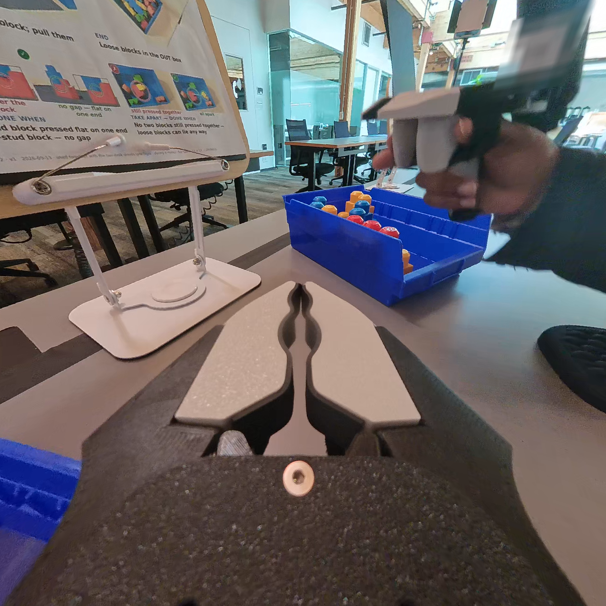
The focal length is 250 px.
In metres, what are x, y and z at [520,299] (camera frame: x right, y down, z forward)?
(0.325, -0.006, 0.381)

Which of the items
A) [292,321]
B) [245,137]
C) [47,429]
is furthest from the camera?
[245,137]

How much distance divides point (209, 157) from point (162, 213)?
342.2 cm

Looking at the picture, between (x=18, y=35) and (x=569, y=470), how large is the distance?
1.787 feet

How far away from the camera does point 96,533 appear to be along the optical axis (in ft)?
0.137

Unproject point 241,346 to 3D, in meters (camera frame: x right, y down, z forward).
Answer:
(-0.020, 0.015, 0.085)

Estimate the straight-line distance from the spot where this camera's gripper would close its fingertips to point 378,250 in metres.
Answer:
0.219

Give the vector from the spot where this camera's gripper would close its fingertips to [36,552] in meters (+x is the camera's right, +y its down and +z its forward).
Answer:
(-0.157, 0.157, 0.007)

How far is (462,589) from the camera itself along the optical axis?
0.122 ft

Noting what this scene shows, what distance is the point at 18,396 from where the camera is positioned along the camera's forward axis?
23.8 cm

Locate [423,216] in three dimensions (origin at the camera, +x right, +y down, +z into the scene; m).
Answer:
(0.223, -0.161, 0.471)

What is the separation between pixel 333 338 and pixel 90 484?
0.070 m

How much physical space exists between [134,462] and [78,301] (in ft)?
1.401

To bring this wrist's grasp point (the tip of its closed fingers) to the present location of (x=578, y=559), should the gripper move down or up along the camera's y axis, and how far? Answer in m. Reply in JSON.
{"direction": "down", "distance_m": 0.161}

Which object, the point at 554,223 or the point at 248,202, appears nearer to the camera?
the point at 554,223

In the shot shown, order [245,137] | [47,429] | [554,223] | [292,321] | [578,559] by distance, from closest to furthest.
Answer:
1. [292,321]
2. [578,559]
3. [47,429]
4. [554,223]
5. [245,137]

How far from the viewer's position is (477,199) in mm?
249

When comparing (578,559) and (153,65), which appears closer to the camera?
(578,559)

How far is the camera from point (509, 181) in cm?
23.0

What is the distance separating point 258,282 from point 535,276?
1.558 feet

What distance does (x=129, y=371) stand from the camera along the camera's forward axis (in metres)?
0.263

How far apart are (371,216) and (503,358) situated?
0.997 feet

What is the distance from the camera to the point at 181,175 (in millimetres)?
295

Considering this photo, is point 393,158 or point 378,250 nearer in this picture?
point 393,158

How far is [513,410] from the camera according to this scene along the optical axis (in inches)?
9.05

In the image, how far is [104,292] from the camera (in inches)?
12.62

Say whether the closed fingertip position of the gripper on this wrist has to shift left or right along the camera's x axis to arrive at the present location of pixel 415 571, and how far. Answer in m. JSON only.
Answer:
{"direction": "right", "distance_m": 0.018}
